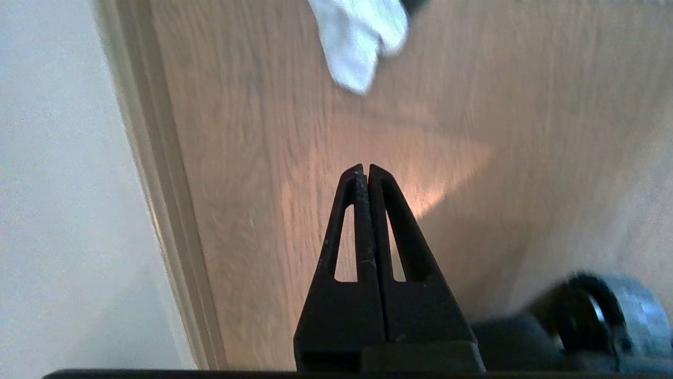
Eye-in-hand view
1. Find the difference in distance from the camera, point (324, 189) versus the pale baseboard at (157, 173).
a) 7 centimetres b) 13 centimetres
a
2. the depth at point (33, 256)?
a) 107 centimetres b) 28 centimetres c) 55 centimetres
b
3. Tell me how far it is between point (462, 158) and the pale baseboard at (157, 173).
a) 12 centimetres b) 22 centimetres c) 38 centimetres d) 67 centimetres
c
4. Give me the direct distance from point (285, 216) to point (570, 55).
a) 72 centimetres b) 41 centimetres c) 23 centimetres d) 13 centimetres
b
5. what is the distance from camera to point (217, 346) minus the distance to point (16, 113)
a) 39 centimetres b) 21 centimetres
a
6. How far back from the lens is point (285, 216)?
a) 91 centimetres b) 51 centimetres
b
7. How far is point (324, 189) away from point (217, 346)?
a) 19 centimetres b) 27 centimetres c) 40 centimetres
c
